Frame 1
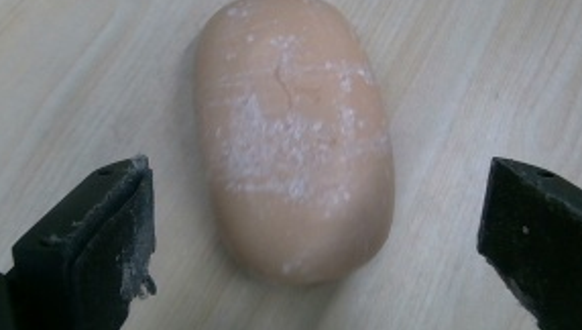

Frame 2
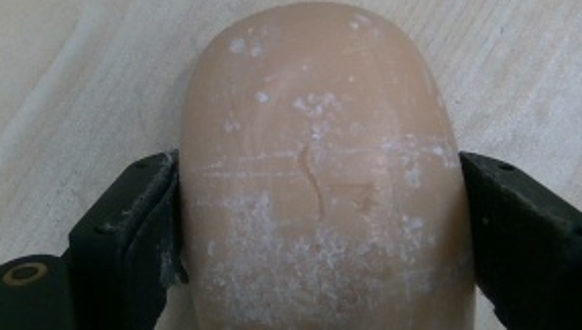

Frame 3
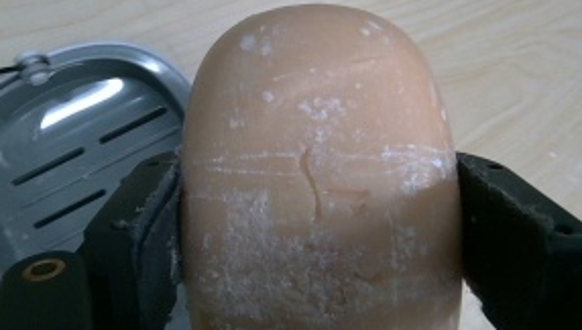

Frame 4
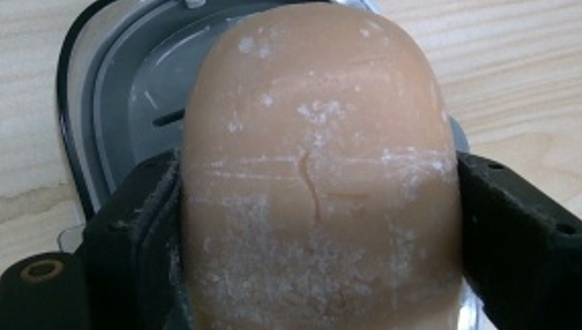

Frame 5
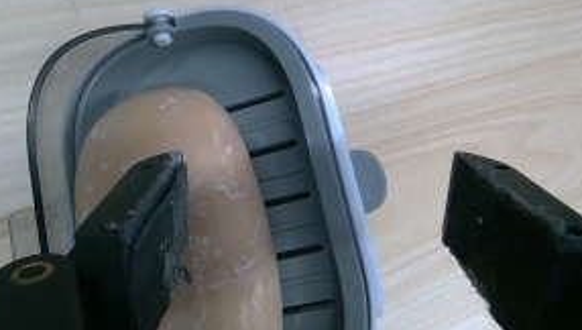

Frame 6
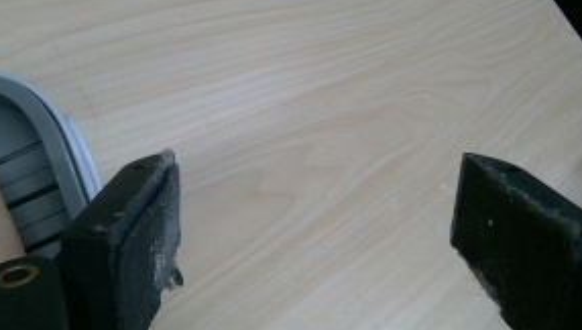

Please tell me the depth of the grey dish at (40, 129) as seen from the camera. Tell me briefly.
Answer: About 142 millimetres.
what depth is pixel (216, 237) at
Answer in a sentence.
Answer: The depth is 222 millimetres.
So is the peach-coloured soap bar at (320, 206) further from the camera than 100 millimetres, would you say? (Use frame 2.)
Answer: nope
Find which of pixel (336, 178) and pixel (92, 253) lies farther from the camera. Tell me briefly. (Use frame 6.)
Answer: Pixel (336, 178), by depth.
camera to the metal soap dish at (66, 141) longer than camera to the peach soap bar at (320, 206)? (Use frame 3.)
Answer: yep
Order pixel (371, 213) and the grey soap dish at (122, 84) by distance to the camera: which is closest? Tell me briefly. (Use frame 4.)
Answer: Pixel (371, 213).
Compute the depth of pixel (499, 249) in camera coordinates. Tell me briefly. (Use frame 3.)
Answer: 77 millimetres from the camera.
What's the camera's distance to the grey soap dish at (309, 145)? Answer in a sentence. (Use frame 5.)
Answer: It's roughly 127 millimetres from the lens.
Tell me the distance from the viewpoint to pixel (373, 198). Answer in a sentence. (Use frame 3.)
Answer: The camera is 72 millimetres from pixel (373, 198).
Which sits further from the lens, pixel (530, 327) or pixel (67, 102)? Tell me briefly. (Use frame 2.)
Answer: pixel (67, 102)
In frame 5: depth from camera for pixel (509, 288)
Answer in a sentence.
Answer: That's 79 millimetres.
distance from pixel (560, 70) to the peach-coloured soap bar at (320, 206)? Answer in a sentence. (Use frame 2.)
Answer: I get 81 millimetres.
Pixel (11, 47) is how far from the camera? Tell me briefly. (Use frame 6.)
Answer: About 209 millimetres from the camera.
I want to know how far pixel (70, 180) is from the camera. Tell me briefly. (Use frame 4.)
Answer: 148 millimetres from the camera.
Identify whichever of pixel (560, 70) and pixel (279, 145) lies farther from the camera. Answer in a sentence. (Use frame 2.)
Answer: Pixel (560, 70) is the farther one.
